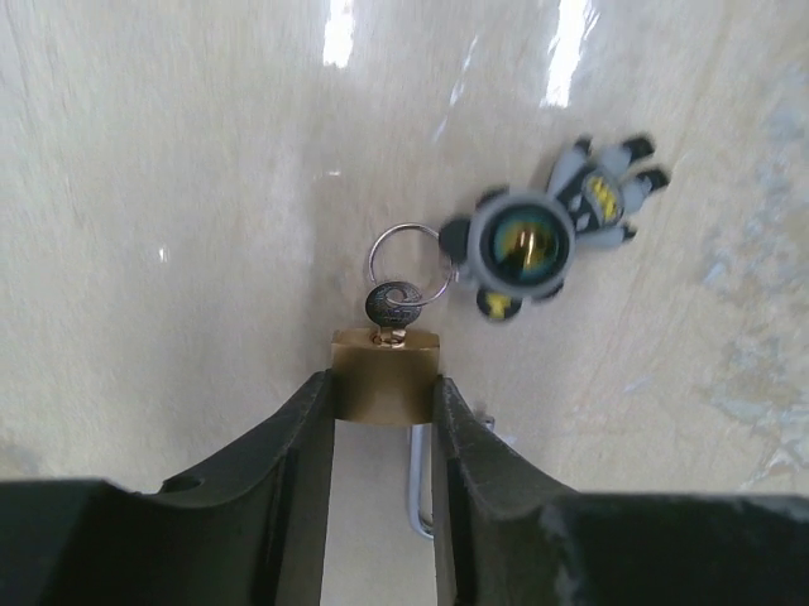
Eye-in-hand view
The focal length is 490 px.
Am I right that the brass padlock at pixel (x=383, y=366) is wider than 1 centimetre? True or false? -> true
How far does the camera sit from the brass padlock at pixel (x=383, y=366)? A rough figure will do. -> approx. 13 centimetres
